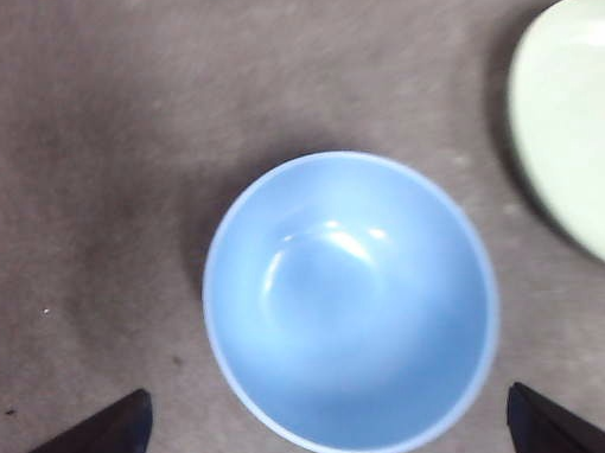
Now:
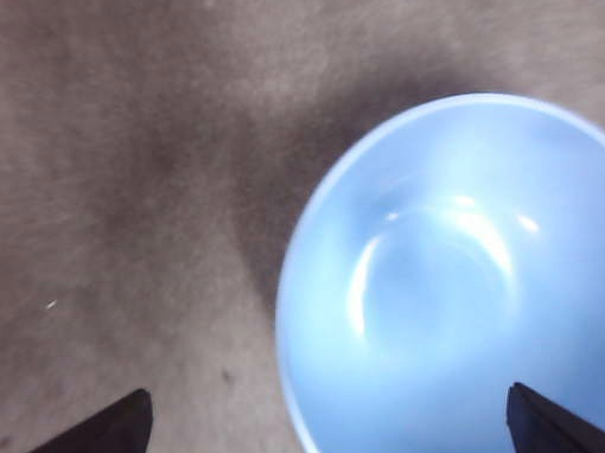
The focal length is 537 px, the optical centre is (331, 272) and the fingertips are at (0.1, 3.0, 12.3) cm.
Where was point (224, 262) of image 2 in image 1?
[172, 278]
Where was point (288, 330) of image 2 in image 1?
[217, 320]
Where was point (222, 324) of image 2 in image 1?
[172, 322]
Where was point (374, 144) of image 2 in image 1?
[263, 185]
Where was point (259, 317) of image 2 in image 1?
[199, 316]
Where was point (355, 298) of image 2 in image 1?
[266, 295]
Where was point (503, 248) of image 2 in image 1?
[371, 258]
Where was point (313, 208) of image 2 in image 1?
[223, 232]
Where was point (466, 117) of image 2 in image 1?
[329, 168]
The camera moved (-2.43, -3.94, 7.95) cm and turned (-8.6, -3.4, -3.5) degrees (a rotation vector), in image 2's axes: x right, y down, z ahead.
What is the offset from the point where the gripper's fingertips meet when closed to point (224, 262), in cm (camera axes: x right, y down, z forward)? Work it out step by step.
In image 1: (172, 278)
Lens distortion: small
Corrected for the turn = (172, 278) rotated by (8.6, 3.4, 3.5) degrees = (207, 189)
Shift in y = 189 - 262 = -73 px
Pixels from centre = 189 - 272 = -83 px
Depth = (focal length · move down - pixels from centre · move ahead) / shift = (537 · (-3.94) - (-83) · 7.95) / (-73) = (-2115.78 - (-659.85)) / (-73) = -1455.93 / (-73) = 19.9 cm
Right of the camera = (x - centre x) · depth / focal length = (224 - 331) · 19.9 / 537 = -4.0 cm
Down from the camera = (y - centre y) · depth / focal length = (262 - 272) · 19.9 / 537 = -0.4 cm
Offset = (right, down, depth) - fingertips = (-4.0, -0.4, 19.9) - (0.1, 3.0, 12.3) = (-4.1, -3.4, 7.6) cm
Would closing now pinch that exact spot? no
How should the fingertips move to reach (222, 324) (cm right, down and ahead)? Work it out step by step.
In image 1: (172, 322)
Lens distortion: small
Corrected for the turn = (172, 322) rotated by (8.6, 3.4, 3.5) degrees = (206, 232)
Shift in y = 232 - 324 = -92 px
Pixels from centre = 232 - 272 = -40 px
Depth = (focal length · move down - pixels from centre · move ahead) / shift = (537 · (-3.94) - (-40) · 7.95) / (-92) = (-2115.78 - (-318)) / (-92) = -1797.78 / (-92) = 19.5 cm
Right of the camera = (x - centre x) · depth / focal length = (222 - 331) · 19.5 / 537 = -4.0 cm
Down from the camera = (y - centre y) · depth / focal length = (324 - 272) · 19.5 / 537 = 1.9 cm
Offset = (right, down, depth) - fingertips = (-4.0, 1.9, 19.5) - (0.1, 3.0, 12.3) = (-4.1, -1.1, 7.2) cm
Would closing now pinch that exact spot? no
